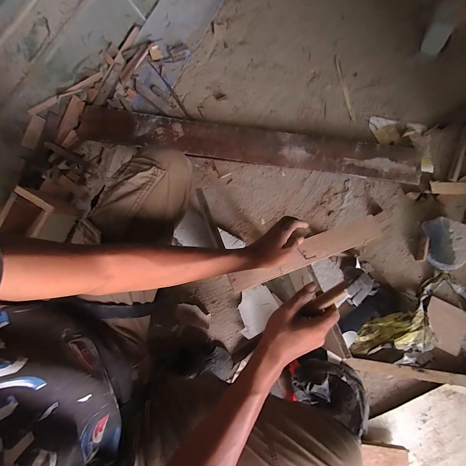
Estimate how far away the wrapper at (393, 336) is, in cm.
64.4
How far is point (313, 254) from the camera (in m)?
0.494
